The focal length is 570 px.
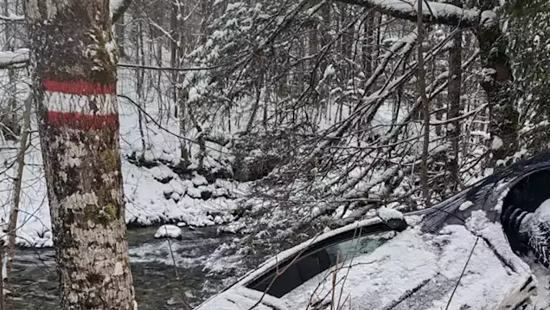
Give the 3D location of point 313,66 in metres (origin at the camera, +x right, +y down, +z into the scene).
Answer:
(0.49, -1.07, 7.14)

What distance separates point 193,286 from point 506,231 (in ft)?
26.6

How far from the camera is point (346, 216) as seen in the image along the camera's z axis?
660 centimetres

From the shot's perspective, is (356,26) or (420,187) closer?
(420,187)

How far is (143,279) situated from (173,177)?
7550mm

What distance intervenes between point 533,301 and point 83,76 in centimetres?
258

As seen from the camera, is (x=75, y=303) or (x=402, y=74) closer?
(x=75, y=303)

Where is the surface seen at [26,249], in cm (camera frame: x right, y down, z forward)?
(-523, 206, 1272)

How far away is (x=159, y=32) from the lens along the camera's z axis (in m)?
25.6

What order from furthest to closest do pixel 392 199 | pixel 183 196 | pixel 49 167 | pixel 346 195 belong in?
pixel 183 196, pixel 346 195, pixel 392 199, pixel 49 167

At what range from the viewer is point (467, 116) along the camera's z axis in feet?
21.3

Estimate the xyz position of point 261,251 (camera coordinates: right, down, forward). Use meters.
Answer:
(-0.15, 1.17, 6.88)

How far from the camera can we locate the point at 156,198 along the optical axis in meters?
17.6

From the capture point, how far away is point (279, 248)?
6.56 metres

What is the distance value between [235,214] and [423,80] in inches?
116

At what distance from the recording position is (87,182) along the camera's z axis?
2323mm

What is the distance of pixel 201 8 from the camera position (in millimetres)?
20167

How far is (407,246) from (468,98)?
28.5 ft

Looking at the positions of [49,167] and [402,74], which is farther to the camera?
[402,74]

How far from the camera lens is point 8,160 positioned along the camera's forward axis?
392 cm

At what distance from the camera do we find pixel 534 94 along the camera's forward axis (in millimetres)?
5578

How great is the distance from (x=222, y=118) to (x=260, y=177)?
3.12 feet

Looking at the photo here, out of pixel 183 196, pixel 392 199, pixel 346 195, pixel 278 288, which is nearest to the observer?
pixel 278 288
